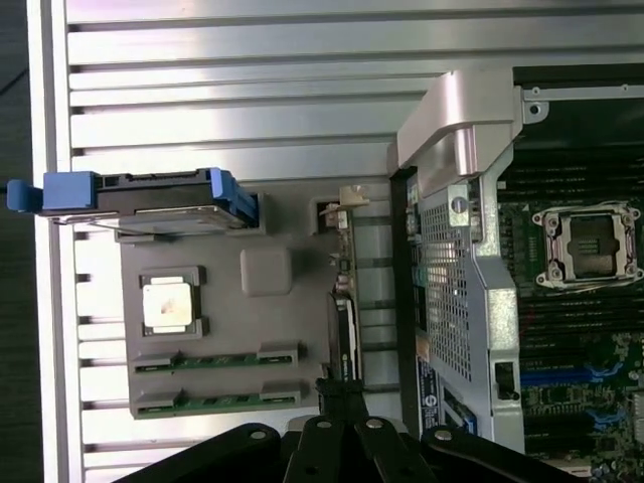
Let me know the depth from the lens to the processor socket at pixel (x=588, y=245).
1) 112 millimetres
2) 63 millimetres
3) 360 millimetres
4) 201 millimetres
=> 3
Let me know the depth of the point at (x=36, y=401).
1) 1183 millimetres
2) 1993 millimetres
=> 1
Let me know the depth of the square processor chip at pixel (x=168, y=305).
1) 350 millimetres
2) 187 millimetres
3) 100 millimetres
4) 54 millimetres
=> 1
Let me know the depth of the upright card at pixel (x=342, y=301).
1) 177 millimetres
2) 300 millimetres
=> 2
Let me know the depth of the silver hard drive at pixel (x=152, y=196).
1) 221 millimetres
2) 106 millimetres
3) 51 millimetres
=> 1
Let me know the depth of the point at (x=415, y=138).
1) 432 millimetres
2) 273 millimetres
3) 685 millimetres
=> 2
